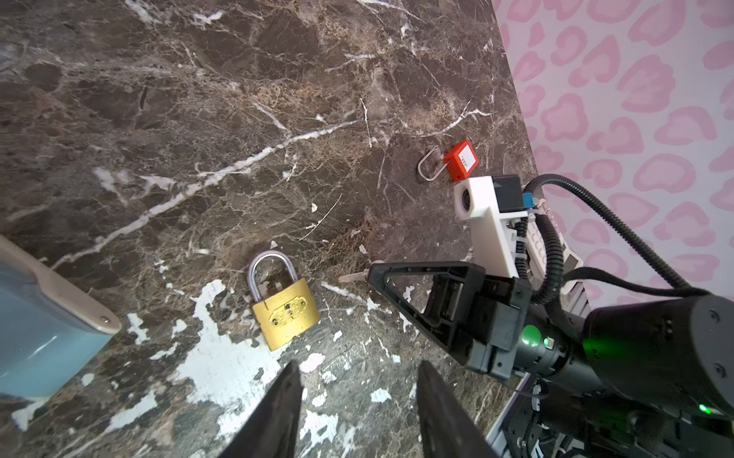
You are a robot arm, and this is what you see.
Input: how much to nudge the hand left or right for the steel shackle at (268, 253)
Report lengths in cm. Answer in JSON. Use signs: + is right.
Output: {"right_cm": -7.1}
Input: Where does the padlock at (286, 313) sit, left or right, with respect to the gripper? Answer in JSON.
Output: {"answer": "left"}
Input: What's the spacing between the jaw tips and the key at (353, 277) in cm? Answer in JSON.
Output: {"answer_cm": 16.9}
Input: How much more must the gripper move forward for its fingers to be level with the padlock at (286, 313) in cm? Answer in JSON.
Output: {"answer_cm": 9.9}
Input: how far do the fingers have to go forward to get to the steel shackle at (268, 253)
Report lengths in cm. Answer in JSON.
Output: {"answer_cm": 12.3}
